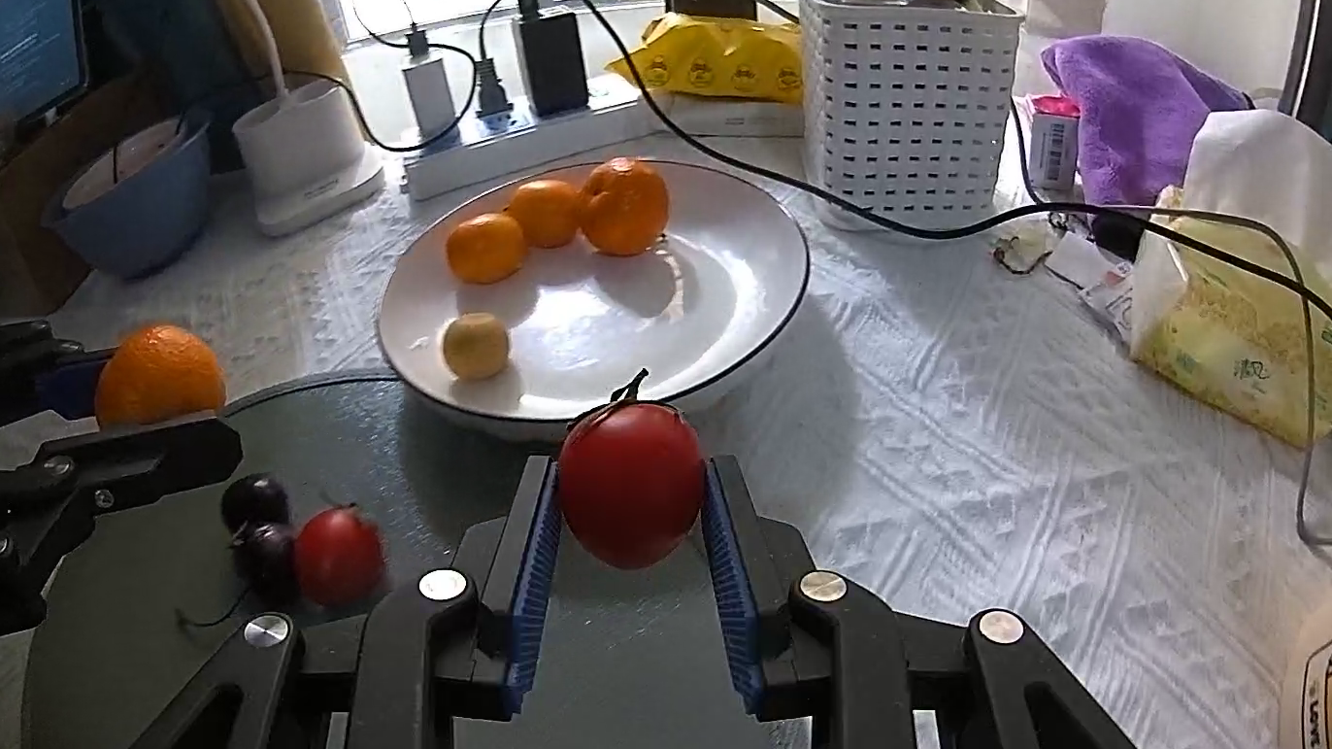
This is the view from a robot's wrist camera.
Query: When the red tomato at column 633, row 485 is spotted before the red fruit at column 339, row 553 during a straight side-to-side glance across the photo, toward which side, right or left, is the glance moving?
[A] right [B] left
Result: B
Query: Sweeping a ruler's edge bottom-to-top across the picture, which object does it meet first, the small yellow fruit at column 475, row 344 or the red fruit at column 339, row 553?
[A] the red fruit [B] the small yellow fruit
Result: A
